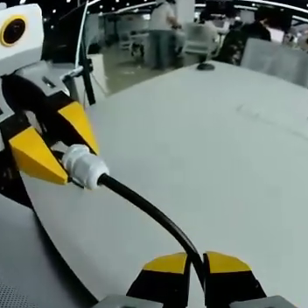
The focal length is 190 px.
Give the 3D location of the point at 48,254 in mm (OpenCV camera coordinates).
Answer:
(-190, 162, 245)

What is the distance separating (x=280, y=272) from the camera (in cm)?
17.0

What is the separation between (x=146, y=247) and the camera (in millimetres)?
242

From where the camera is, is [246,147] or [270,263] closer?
[270,263]

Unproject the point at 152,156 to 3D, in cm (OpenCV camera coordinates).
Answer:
(-0.3, 0.5, 39.3)

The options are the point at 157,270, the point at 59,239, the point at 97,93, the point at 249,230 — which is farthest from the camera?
the point at 97,93

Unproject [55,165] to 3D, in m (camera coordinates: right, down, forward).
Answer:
(-0.064, 0.007, 0.107)

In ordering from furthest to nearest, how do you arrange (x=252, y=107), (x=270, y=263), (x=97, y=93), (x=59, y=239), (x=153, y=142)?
(x=97, y=93) > (x=252, y=107) > (x=153, y=142) > (x=59, y=239) > (x=270, y=263)

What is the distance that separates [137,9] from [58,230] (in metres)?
5.753

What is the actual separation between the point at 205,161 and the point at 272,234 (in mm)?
194

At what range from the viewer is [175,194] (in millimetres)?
308

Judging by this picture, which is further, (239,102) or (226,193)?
(239,102)

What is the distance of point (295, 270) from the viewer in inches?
6.49

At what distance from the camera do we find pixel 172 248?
235 millimetres

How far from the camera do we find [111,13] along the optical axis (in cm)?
424.7

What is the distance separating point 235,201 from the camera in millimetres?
279

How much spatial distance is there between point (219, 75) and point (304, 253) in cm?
86.0

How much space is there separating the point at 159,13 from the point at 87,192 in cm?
346.1

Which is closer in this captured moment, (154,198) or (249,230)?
(249,230)

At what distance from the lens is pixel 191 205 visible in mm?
287

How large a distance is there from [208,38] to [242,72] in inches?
78.90

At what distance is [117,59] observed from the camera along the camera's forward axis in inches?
173.35

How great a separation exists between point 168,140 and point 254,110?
313 millimetres
